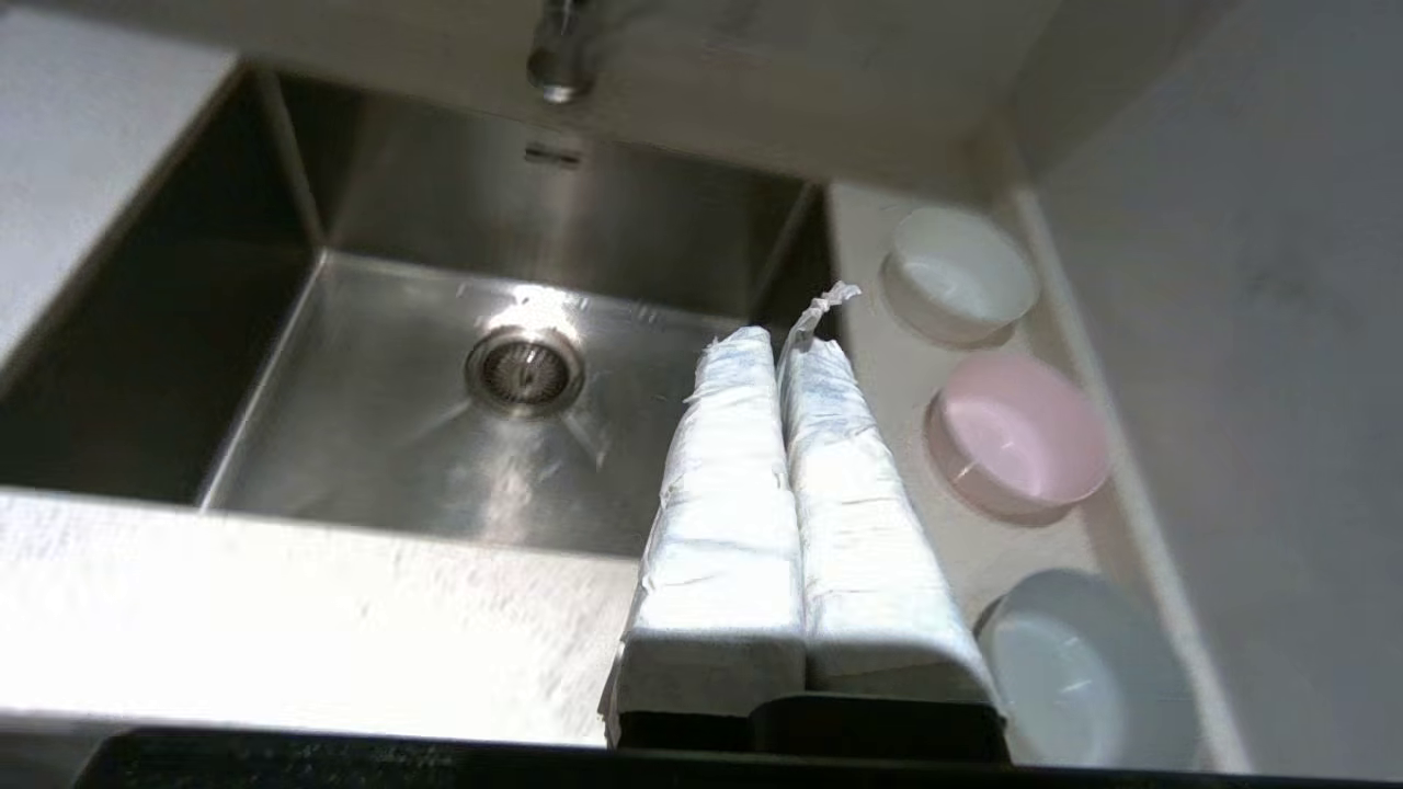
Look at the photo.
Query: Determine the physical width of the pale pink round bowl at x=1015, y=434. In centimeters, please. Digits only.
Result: 11.9
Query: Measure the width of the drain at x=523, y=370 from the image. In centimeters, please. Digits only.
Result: 11.6
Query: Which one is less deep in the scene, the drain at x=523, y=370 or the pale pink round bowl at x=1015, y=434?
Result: pale pink round bowl
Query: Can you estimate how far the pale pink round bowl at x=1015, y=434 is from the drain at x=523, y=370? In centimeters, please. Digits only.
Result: 45.5
